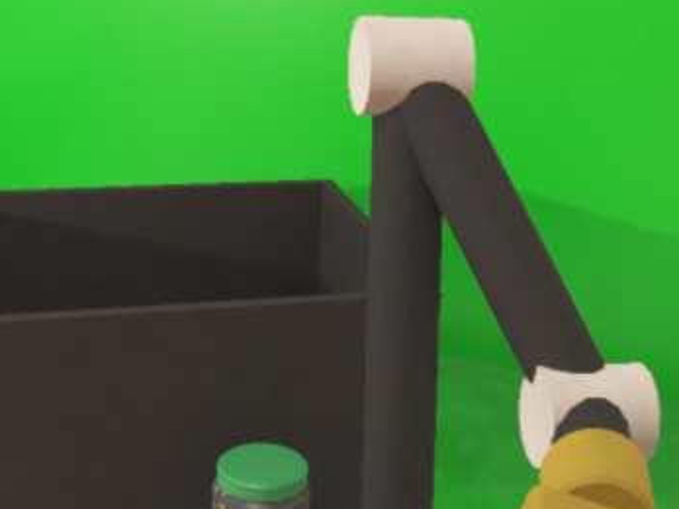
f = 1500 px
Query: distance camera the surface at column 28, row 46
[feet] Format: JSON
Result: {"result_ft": 5.8}
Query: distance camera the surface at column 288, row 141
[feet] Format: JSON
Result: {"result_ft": 5.5}
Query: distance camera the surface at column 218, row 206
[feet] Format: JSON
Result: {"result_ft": 4.8}
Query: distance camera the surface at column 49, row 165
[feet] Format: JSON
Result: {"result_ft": 5.9}
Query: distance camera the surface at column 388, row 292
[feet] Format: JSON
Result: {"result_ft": 3.2}
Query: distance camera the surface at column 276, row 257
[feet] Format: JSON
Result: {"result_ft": 4.9}
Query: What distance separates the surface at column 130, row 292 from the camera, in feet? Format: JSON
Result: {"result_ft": 4.8}
